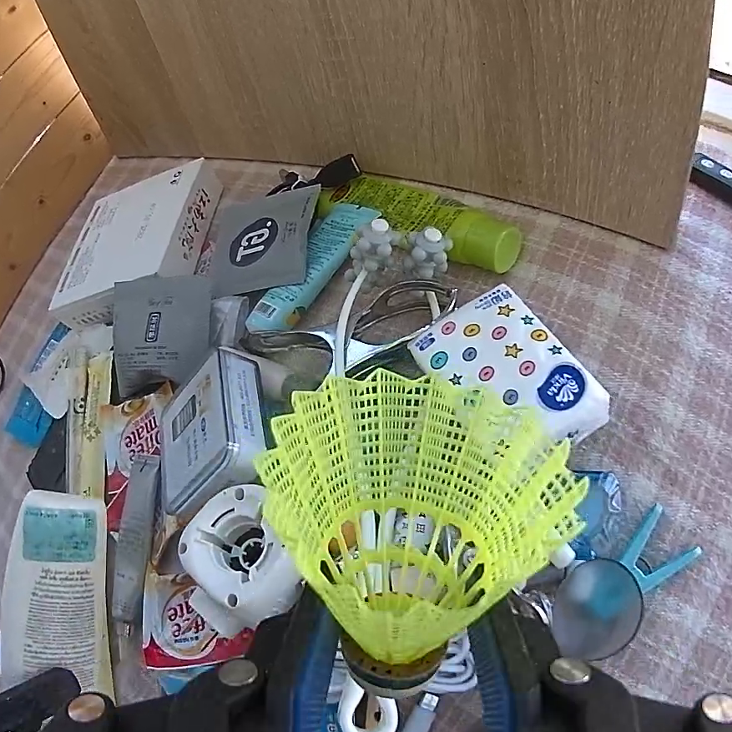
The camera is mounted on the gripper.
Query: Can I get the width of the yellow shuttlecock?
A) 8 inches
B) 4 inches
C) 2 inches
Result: C
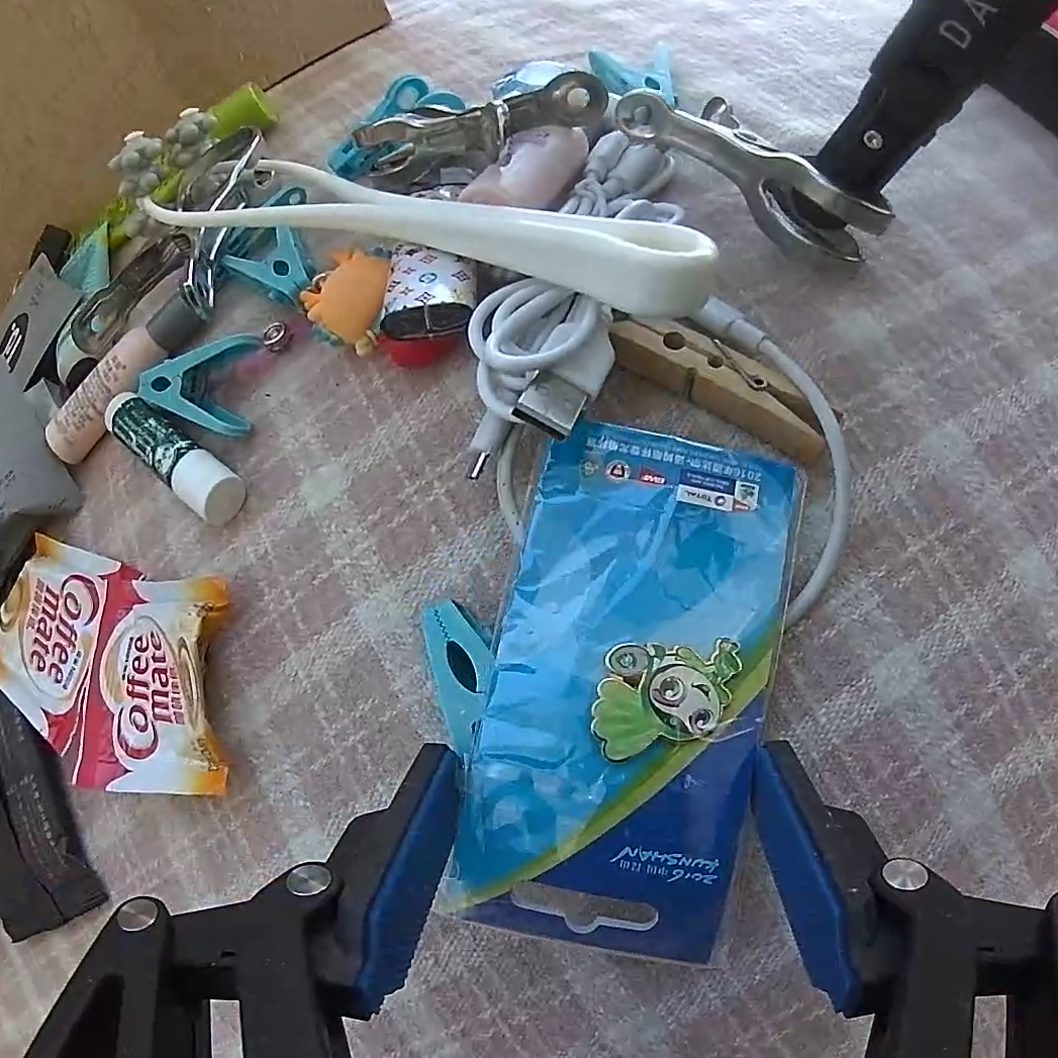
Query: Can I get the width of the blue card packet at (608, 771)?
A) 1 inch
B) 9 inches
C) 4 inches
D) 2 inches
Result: D
